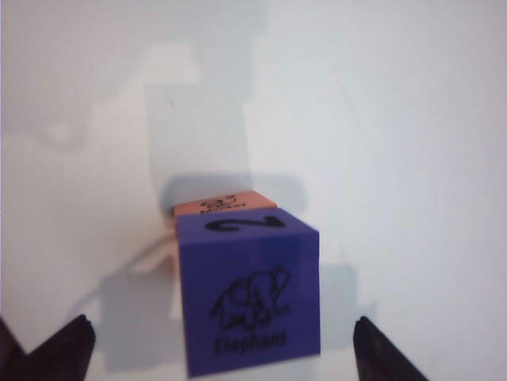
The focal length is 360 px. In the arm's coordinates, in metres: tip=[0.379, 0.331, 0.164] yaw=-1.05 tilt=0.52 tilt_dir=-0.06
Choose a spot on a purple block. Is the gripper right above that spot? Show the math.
Purple block: pixel (249, 290)
Spot straight below the gripper: (208, 290)
Offset right in the image ≈ 0.014 m
Offset up in the image ≈ -0.001 m
Image right, in the arm's axes = (cos(yaw), sin(yaw)) = (cos(-1.05), sin(-1.05)) = (0.498, -0.867)
Image up, in the arm's axes = (-sin(yaw), cos(yaw)) = (0.867, 0.498)
Move = offset right * image right + offset up * image up = 0.014 * (0.498, -0.867) + (-0.001) * (0.867, 0.498) = (0.006, -0.013) m
New position = tip + move = (0.379, 0.331) + (0.006, -0.013) = (0.385, 0.318) m
Distance to move = sqrt(0.006^2 + (-0.013)^2) = 0.014 m
Lined up (within 0.02 m)? 0.014 < 0.02, so yes
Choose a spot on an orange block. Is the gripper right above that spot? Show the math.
Orange block: pixel (224, 205)
Spot straight below the gripper: (208, 290)
Offset right in the image ≈ 0.019 m
Offset up in the image ≈ 0.018 m
Image right, in the arm's axes = (cos(yaw), sin(yaw)) = (cos(-1.05), sin(-1.05)) = (0.498, -0.867)
Image up, in the arm's axes = (-sin(yaw), cos(yaw)) = (0.867, 0.498)
Move = offset right * image right + offset up * image up = 0.019 * (0.498, -0.867) + 0.018 * (0.867, 0.498) = (0.025, -0.008) m
New position = tip + move = (0.379, 0.331) + (0.025, -0.008) = (0.404, 0.323) m
Distance to move = sqrt(0.025^2 + (-0.008)^2) = 0.026 m
Lined up (within 0.02 m)? 0.026 >= 0.02, so no
